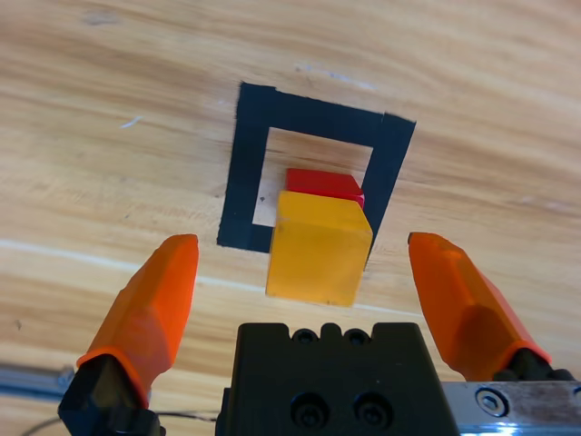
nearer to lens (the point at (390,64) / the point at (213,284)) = the point at (390,64)
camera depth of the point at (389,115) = 20.4cm
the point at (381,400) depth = 6.7cm
